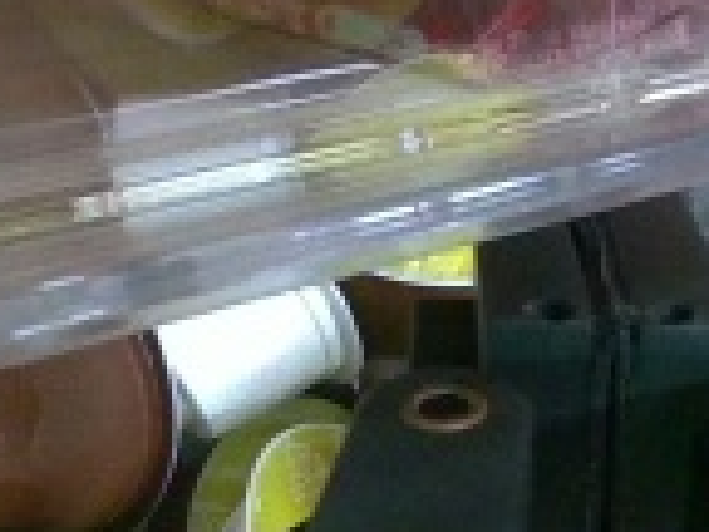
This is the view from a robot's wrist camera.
Along the camera's viewing axis, the spot at pixel (297, 421) is 17.7 cm out.
The depth of the spot at pixel (204, 366) is 17.0 cm.
The camera sees the spot at pixel (96, 401) at a depth of 16.1 cm.
